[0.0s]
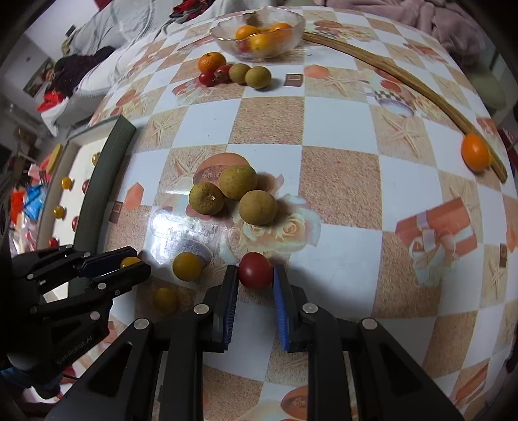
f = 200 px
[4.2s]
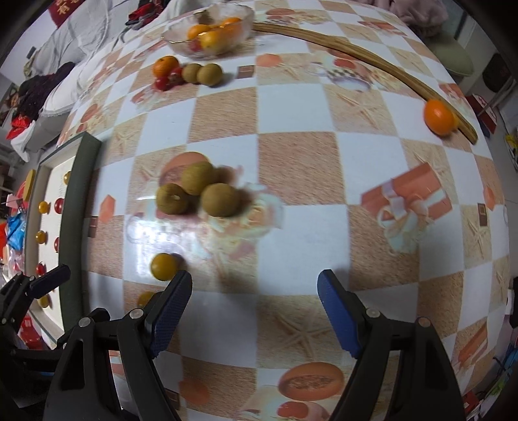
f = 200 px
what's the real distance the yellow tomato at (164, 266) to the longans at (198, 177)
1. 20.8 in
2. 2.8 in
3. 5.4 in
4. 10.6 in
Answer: 2
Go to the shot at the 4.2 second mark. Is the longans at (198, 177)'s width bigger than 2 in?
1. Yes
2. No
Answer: 2
